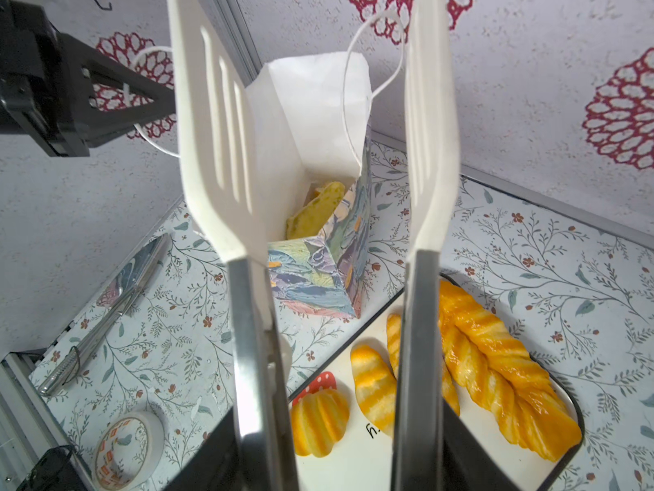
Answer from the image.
Tell me whether the jaws would still fall short of the tray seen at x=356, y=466 once pushed 80mm along their axis.
Answer: Yes.
By how much, and which way, is the tray off to the side of the gripper (mm)? Tell me briefly.
Answer: I'd say 19mm right.
